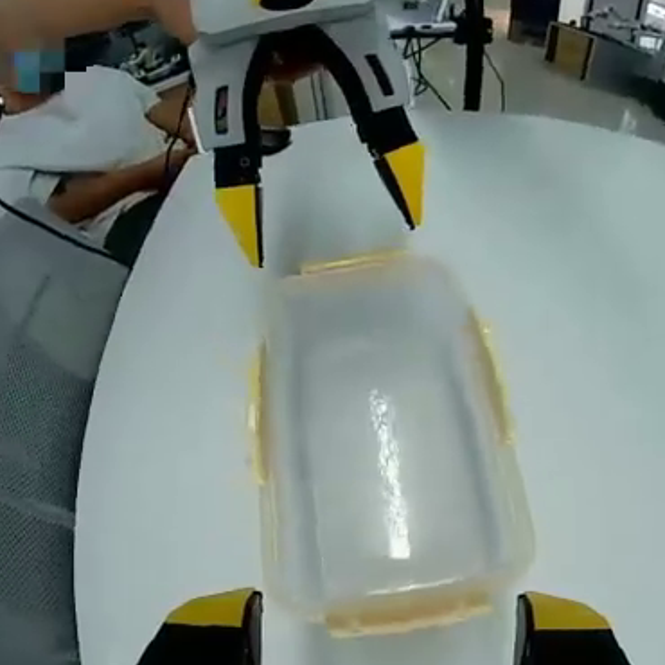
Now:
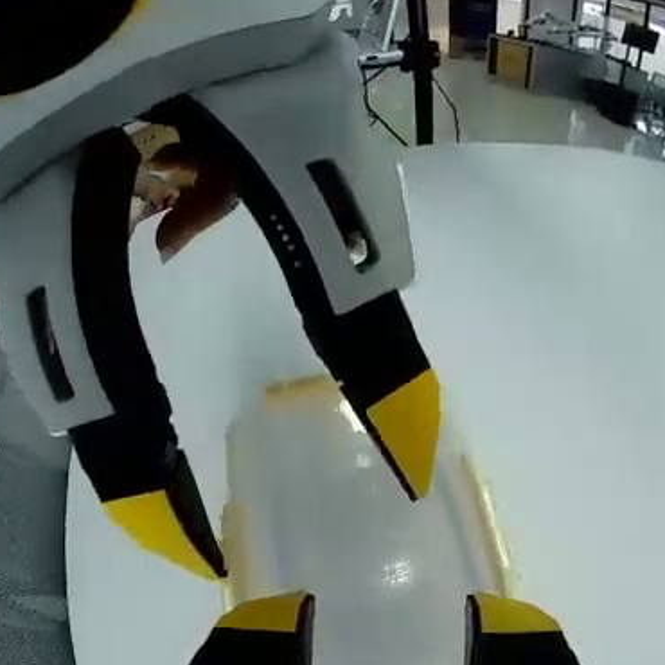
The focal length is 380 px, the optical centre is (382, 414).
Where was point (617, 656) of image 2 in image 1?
[614, 579]
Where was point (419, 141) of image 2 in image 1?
[465, 107]
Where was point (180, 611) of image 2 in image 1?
[195, 484]
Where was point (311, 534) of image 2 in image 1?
[333, 415]
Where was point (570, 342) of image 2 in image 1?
[589, 285]
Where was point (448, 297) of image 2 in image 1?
[480, 234]
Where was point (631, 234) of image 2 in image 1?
[659, 209]
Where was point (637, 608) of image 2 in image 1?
[636, 533]
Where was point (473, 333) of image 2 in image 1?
[500, 265]
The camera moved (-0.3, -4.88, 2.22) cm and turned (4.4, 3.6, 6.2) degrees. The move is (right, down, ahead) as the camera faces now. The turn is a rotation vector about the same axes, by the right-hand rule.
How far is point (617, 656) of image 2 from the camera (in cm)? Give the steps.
Same point in image 1: (614, 579)
Lens distortion: too large to triangulate
Depth by eye ≈ 16.4 cm
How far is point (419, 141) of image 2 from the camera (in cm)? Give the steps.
Same point in image 1: (465, 107)
Lens distortion: too large to triangulate
Depth by eye ≈ 61.4 cm
